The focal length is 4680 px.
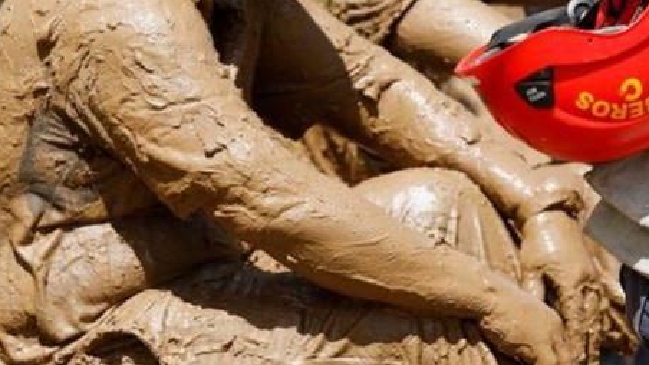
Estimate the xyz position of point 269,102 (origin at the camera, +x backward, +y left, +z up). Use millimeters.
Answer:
(-8569, 101, 146)

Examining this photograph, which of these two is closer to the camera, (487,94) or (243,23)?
(487,94)

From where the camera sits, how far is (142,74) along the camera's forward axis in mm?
7235

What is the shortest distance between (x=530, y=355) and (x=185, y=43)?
0.75 metres

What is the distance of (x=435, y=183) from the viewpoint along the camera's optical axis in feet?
26.5

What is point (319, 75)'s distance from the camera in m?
8.48

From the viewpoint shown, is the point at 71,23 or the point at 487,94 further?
the point at 71,23

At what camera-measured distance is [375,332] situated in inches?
293

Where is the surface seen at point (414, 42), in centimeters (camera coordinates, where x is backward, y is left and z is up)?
(-963, -18, 29)

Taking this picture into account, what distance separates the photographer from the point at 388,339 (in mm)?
7446

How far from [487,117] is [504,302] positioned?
12.4ft

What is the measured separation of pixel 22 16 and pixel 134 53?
41 cm

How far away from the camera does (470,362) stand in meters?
7.41

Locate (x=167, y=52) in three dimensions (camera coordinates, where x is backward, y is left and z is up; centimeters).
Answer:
(-725, 24, 20)

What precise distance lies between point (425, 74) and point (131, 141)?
8.40 feet

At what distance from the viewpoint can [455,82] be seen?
11.3m

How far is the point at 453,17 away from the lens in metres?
9.57

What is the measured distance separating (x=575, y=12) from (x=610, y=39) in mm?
172

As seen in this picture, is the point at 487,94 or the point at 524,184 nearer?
the point at 487,94

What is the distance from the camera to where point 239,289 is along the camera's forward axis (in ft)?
24.9
